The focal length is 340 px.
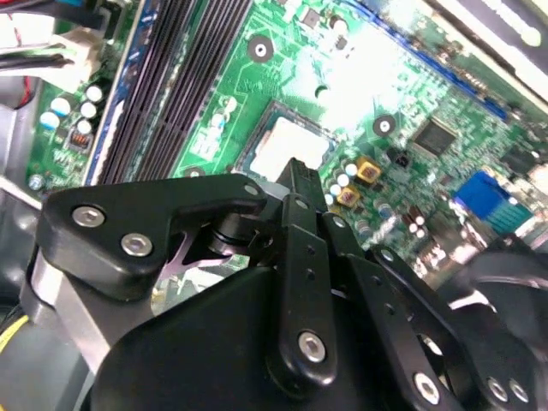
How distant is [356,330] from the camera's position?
8.2cm

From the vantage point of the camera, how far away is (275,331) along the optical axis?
65 mm

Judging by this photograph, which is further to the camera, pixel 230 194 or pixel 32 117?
pixel 32 117

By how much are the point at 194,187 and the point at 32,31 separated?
121 mm

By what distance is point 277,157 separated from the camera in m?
0.179

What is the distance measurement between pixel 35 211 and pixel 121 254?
0.182 metres

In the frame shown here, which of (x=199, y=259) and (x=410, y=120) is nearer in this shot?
(x=199, y=259)

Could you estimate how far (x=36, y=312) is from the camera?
0.076 metres

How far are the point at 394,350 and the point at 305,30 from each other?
13.6 centimetres

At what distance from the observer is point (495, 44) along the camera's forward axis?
0.302 feet

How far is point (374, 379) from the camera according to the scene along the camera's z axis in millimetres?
72

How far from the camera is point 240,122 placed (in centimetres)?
17.3

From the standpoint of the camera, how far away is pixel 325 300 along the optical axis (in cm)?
7.7

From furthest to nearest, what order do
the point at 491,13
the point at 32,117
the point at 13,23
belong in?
the point at 32,117 → the point at 13,23 → the point at 491,13

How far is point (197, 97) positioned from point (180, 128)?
0.060 ft

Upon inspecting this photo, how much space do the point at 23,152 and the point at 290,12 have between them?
0.509ft

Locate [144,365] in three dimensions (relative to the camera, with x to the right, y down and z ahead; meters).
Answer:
(-0.020, 0.025, 0.053)

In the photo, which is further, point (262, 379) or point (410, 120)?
point (410, 120)

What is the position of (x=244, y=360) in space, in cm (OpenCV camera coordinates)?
(-0.5, 2.9, 6.2)

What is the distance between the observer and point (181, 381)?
5.3 cm

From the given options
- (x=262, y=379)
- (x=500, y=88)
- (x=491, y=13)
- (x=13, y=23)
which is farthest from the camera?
(x=13, y=23)

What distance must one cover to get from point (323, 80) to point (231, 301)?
127 millimetres

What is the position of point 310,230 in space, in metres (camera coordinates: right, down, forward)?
(0.012, 0.009, 0.108)
